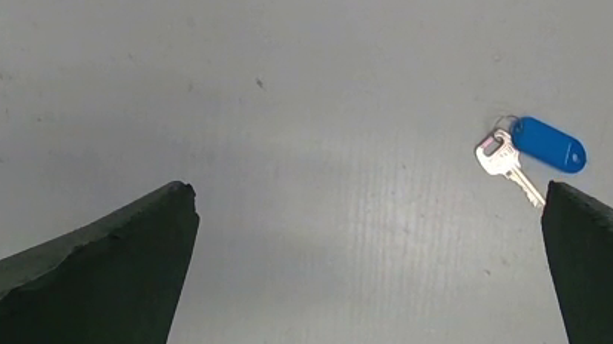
[request] Horizontal centring check: should the blue-tagged key move left or right, with the camera held still?
[reply] Left
[request] Is the blue-tagged key skinnier than 4 cm? Return a boolean.
[reply] True
